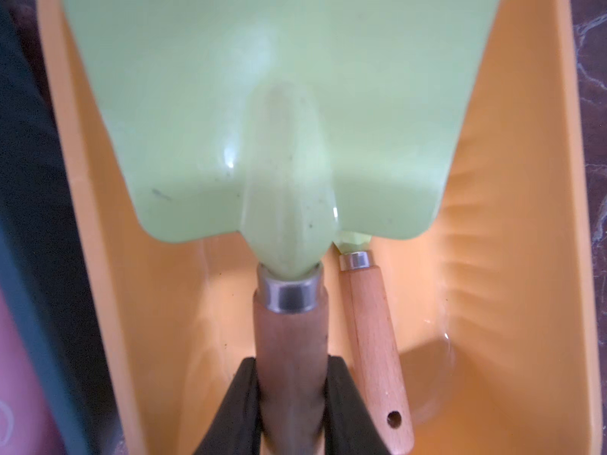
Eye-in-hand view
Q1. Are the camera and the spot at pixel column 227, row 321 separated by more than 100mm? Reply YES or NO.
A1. YES

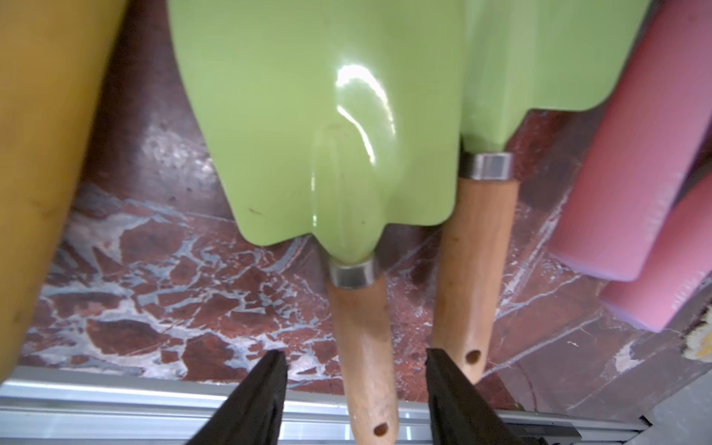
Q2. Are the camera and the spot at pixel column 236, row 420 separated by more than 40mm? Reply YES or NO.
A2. YES

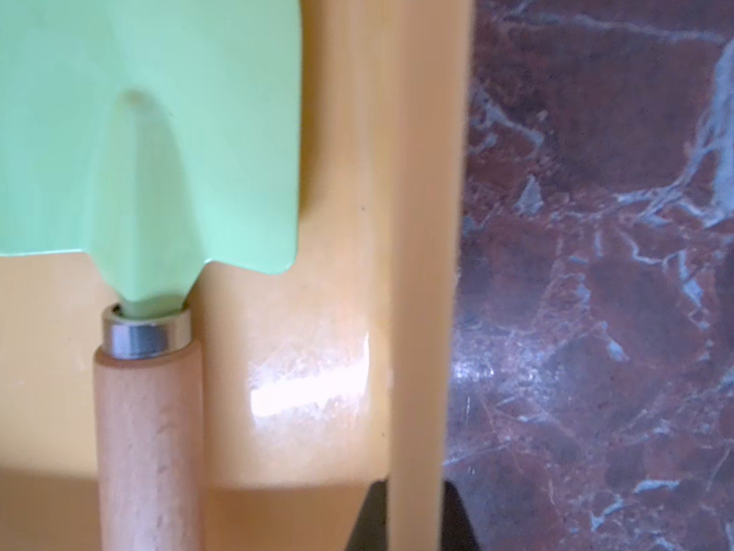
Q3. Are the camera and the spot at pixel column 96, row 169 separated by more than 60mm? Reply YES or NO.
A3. YES

